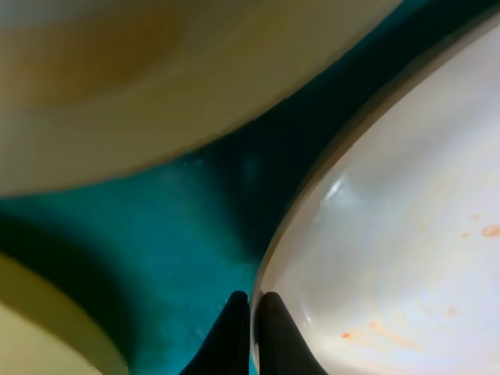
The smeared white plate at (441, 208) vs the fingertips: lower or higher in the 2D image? The smeared white plate at (441, 208) is higher in the 2D image.
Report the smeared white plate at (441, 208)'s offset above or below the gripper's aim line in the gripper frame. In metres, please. The gripper's vertical error to the smeared white plate at (441, 208), expressed in its own frame, is 0.025 metres up.
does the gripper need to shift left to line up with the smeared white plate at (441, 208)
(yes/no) no
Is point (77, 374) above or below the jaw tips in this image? Point (77, 374) appears below the jaw tips in the image.
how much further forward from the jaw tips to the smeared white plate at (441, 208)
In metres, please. Projected onto the approach axis, the distance from the fingertips to the smeared white plate at (441, 208) comes to 0.013 metres.
